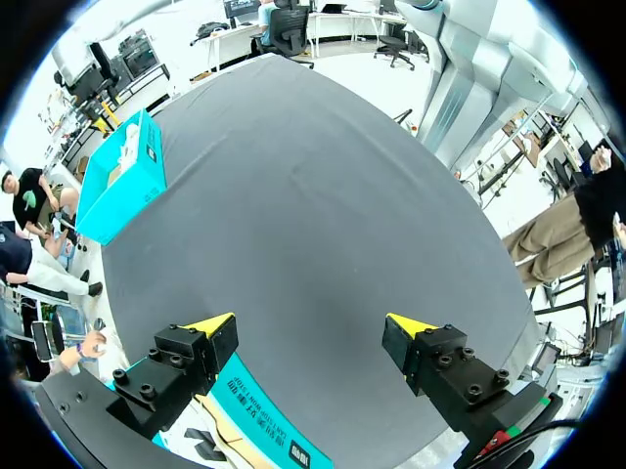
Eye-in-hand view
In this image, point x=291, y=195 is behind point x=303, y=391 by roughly 12.9 centimetres.
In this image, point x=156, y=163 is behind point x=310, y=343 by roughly 11.0 centimetres.
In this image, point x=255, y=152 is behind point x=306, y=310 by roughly 12.3 centimetres.
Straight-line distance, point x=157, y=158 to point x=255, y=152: 31.8 centimetres.
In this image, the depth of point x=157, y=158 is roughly 45.3 centimetres.
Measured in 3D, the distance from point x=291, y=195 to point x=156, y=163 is 41.8 centimetres.
